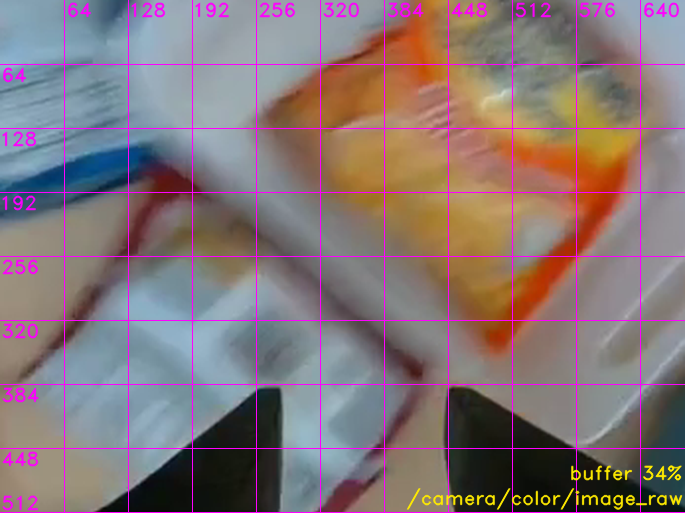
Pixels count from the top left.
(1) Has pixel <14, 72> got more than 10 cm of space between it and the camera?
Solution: Yes
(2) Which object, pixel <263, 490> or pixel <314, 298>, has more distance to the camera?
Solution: Pixel <314, 298>
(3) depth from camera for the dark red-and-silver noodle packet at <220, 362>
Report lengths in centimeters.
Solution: About 24 cm
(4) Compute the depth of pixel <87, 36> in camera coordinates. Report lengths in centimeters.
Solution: About 23 cm
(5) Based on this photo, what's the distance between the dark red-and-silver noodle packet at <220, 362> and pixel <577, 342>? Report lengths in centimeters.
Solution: About 14 cm
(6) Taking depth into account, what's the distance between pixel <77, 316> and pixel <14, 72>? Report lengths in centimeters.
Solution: About 9 cm
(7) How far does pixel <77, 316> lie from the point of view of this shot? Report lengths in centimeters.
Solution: About 23 cm
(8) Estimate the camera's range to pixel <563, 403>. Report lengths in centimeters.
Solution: About 23 cm
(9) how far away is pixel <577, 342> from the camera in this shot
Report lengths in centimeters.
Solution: About 25 cm
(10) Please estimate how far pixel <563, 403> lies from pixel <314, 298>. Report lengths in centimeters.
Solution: About 10 cm
